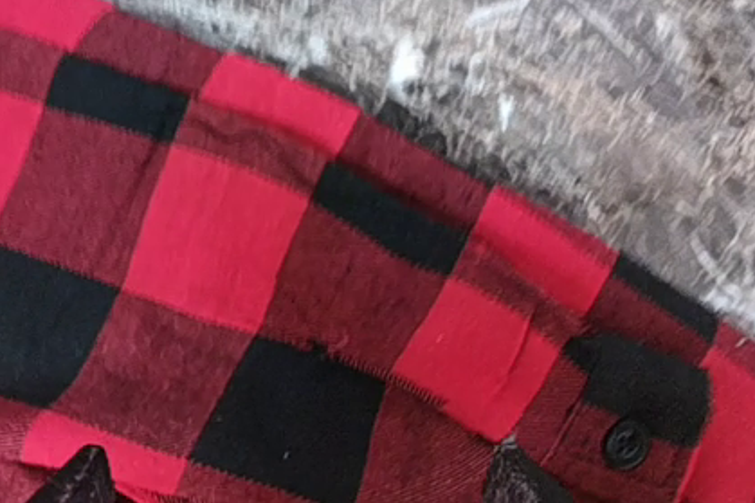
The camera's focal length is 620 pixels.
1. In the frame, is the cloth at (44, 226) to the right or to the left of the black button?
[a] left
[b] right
[a] left
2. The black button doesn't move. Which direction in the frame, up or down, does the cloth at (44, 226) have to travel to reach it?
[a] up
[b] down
[b] down
